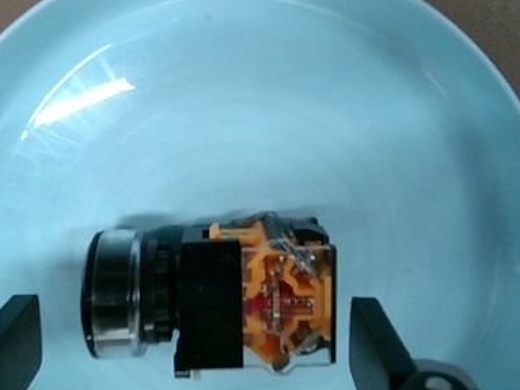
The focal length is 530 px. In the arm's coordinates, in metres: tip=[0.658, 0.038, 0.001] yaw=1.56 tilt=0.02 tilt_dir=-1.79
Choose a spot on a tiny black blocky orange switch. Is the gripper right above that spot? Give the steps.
Tiny black blocky orange switch: at (216, 302)
Spot straight below the gripper: (195, 325)
Error right in the picture ≈ 0.008 m
Error up in the picture ≈ 0.018 m
Picture right, in the arm's axes = (cos(yaw), sin(yaw)) = (cos(1.56), sin(1.56)) = (0.011, 1.000)
Picture up, in the arm's axes = (-sin(yaw), cos(yaw)) = (-1.000, 0.011)
Move = error right · picture right + error up · picture up = 0.008 · (0.011, 1.000) + 0.018 · (-1.000, 0.011) = (-0.018, 0.008) m
Target = tip + move = (0.658, 0.038) + (-0.018, 0.008) = (0.640, 0.046) m
Length of the move = √((-0.018)² + 0.008²) = 0.01970 m
Lined up (within 0.02 m)? 0.01970 < 0.02, so yes
